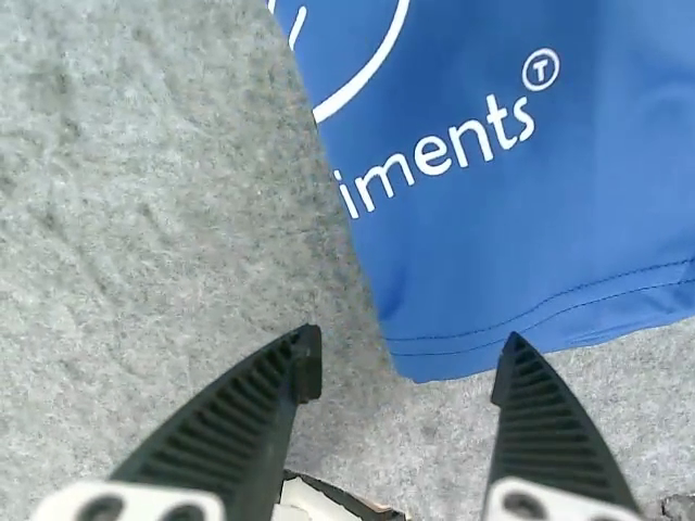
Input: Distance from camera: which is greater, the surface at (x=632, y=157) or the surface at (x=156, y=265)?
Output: The surface at (x=156, y=265).
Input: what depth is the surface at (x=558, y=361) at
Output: 10.0 in.
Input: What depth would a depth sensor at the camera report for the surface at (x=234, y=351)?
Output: 9.8 in.
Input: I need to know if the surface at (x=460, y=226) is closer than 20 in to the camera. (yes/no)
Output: Yes.
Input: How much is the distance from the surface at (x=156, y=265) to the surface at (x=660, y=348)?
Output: 10.0 in.
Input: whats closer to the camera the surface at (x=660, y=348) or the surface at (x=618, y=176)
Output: The surface at (x=618, y=176).
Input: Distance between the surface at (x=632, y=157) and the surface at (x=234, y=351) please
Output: 7.7 in.
